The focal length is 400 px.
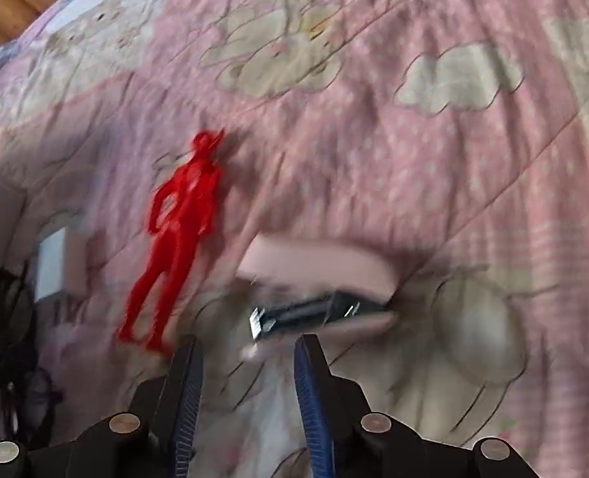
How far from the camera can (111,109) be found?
276 mm

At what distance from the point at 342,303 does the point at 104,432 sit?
88 millimetres

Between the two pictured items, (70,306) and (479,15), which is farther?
(70,306)

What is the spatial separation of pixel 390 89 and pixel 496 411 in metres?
0.147

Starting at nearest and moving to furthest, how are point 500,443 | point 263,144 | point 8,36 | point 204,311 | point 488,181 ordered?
point 500,443 → point 488,181 → point 204,311 → point 263,144 → point 8,36

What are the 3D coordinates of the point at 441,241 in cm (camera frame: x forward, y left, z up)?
(14.8, -5.7, -0.1)

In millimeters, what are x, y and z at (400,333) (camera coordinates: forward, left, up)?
(142, -40, -34)

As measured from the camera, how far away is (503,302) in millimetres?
131

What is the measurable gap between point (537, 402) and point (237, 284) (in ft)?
0.431

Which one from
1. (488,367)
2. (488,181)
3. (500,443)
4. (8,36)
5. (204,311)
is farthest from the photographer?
(8,36)

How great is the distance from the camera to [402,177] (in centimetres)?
16.4

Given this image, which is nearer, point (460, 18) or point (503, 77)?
point (503, 77)

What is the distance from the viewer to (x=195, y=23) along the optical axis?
276 millimetres

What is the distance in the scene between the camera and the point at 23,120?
35.5 centimetres

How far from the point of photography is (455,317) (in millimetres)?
136

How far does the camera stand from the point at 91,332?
200mm

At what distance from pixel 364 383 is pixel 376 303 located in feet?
0.102

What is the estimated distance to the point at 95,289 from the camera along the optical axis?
8.28 inches

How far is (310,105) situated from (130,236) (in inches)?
4.83

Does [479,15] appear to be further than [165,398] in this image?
Yes

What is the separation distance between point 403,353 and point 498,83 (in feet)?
0.420

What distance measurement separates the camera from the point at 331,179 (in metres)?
0.177

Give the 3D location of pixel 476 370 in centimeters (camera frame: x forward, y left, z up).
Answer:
(12.6, -6.5, -4.5)
